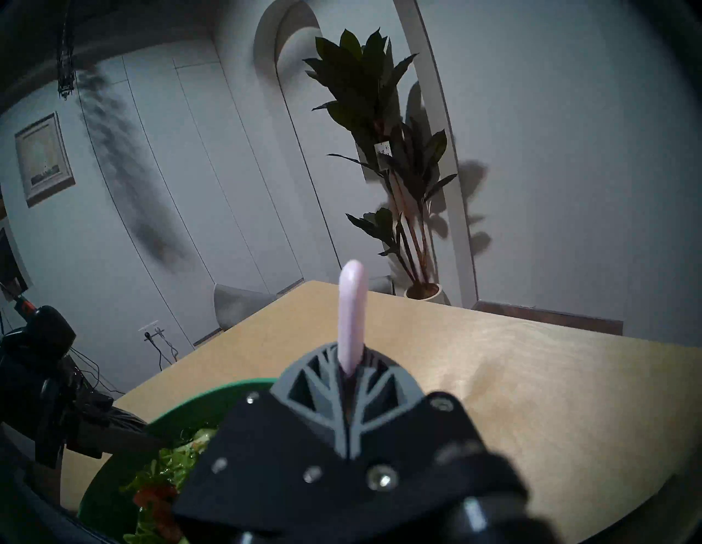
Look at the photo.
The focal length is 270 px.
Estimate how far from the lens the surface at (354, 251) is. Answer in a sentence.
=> The distance between the lens and the surface at (354, 251) is 229.3 cm.
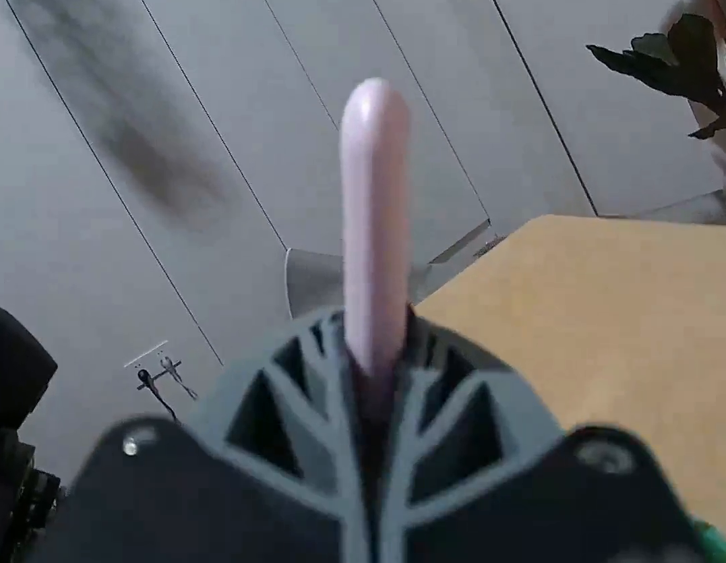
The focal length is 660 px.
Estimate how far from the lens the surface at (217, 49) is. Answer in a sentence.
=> The distance between the lens and the surface at (217, 49) is 223.3 cm.
